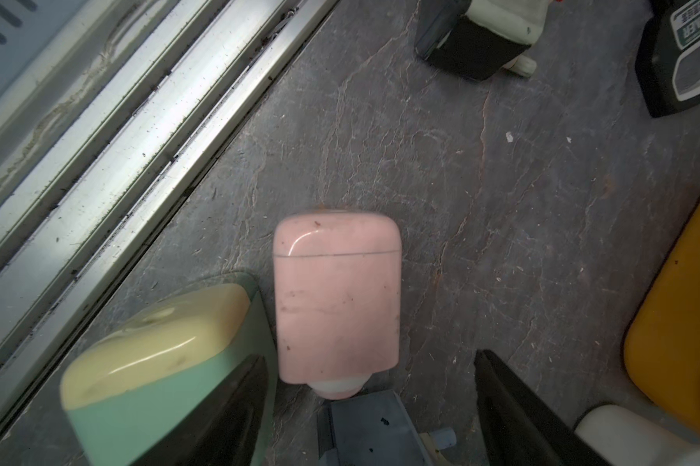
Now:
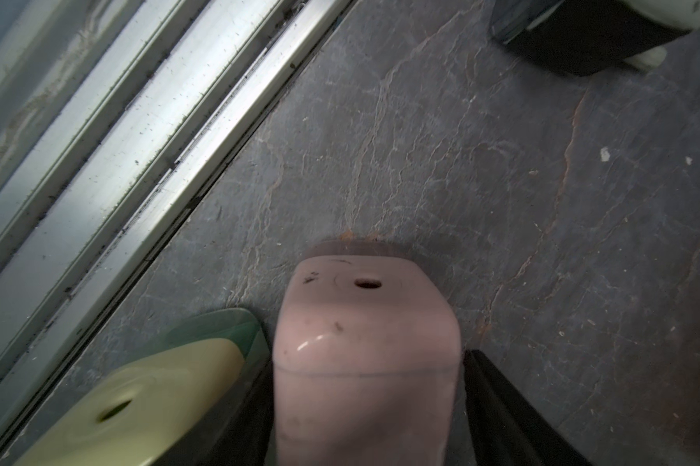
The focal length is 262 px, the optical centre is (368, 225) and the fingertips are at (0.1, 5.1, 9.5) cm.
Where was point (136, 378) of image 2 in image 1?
[168, 306]
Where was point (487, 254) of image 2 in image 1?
[432, 217]
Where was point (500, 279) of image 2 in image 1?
[445, 236]
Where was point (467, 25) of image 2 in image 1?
[399, 47]
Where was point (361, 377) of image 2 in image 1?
[335, 256]
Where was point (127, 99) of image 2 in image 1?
[134, 107]
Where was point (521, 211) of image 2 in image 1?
[454, 182]
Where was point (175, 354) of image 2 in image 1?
[194, 294]
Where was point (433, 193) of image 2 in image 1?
[386, 171]
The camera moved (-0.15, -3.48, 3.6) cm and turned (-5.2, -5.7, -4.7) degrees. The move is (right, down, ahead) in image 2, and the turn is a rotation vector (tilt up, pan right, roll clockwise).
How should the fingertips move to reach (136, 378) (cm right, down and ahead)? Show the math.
Same point in image 1: (168, 306)
Lens distortion: small
Corrected for the turn = (168, 306) rotated by (5.2, 5.7, 4.7) degrees = (205, 262)
Shift in y = 262 - 378 = -116 px
Pixels from centre = 262 - 225 = 37 px
Depth = (focal length * move down - pixels from centre * move ahead) / shift = (262 * (-3.48) - 37 * 3.6) / (-116) = (-911.76 - 133.2) / (-116) = -1044.96 / (-116) = 9.0 cm
Right of the camera ~ -8.0 cm
Down from the camera ~ 4.9 cm
Offset = (right, down, depth) - fingertips = (-8.0, 4.9, 9.0) - (0.1, 5.1, 9.5) = (-8.1, -0.2, -0.5) cm
Between the fingers? no
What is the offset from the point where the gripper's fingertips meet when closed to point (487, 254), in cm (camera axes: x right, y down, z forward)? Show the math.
Same point in image 1: (432, 217)
Lens distortion: small
Corrected for the turn = (432, 217) rotated by (5.2, 5.7, 4.7) degrees = (462, 199)
Shift in y = 199 - 254 = -55 px
Pixels from centre = 199 - 225 = -26 px
Depth = (focal length * move down - pixels from centre * move ahead) / shift = (262 * (-3.48) - (-26) * 3.6) / (-55) = (-911.76 - (-93.6)) / (-55) = -818.16 / (-55) = 14.9 cm
Right of the camera ~ 6.8 cm
Down from the camera ~ 1.5 cm
Offset = (right, down, depth) - fingertips = (6.8, 1.5, 14.9) - (0.1, 5.1, 9.5) = (6.7, -3.6, 5.4) cm
Between the fingers? no
